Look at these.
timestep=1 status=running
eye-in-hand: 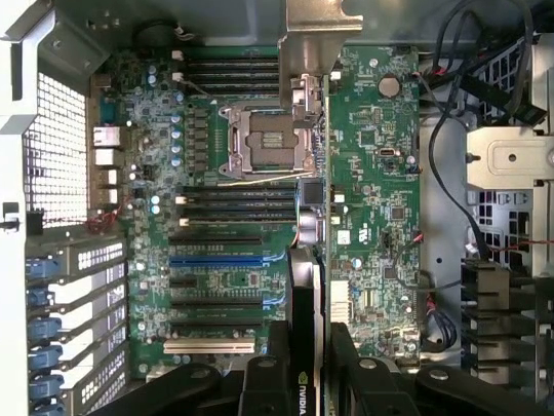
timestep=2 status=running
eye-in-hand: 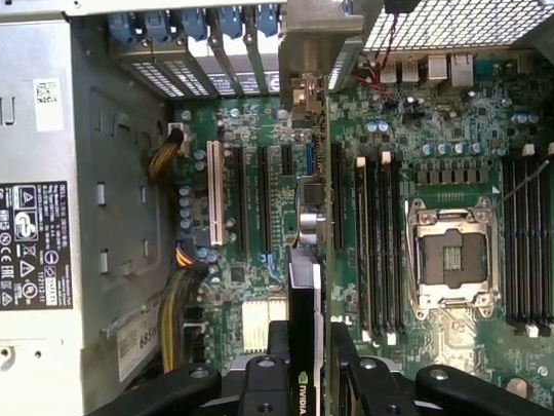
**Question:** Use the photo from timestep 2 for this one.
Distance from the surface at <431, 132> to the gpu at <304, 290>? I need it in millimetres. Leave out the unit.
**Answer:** 252

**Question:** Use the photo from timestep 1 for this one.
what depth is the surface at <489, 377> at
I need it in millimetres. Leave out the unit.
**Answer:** 323

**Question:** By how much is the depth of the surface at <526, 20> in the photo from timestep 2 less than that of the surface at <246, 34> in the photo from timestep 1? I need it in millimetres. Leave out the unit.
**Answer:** 115

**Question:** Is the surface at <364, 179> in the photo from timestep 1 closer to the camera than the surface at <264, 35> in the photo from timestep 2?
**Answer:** No

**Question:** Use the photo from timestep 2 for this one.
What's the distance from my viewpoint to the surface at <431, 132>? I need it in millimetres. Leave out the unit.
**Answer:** 337

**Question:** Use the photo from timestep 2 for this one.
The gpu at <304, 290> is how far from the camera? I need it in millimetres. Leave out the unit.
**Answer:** 134

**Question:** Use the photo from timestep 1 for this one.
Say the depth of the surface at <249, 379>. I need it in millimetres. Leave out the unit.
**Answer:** 102

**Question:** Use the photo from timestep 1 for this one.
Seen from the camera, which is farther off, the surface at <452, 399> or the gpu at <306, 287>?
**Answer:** gpu at <306, 287>

